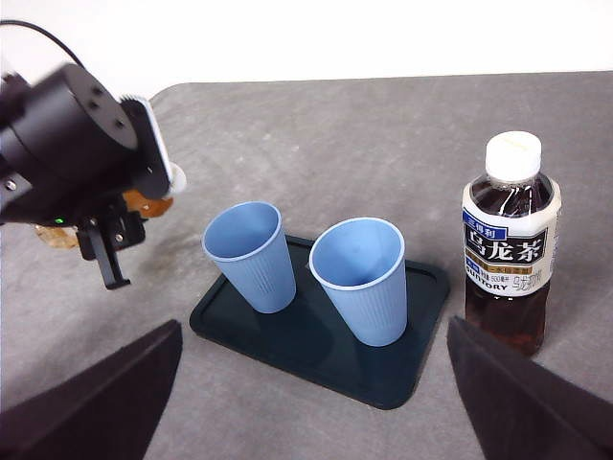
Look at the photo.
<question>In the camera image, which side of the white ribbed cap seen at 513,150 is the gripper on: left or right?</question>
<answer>Left.</answer>
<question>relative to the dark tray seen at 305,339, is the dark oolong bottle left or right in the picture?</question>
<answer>Right.</answer>
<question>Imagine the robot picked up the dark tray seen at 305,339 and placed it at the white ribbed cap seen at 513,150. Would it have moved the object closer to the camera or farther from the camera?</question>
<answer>Closer.</answer>
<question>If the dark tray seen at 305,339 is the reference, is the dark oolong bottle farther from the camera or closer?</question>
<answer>Closer.</answer>
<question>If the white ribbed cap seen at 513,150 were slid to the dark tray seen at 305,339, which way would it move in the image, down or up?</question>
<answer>Down.</answer>
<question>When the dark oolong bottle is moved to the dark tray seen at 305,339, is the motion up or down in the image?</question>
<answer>Down.</answer>
